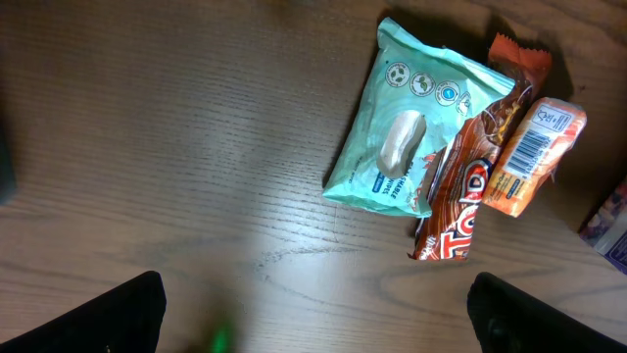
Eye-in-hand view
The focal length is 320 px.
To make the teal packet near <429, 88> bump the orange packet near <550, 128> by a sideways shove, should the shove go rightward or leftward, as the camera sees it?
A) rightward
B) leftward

A) rightward

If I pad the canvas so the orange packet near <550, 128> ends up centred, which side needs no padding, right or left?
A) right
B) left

B) left

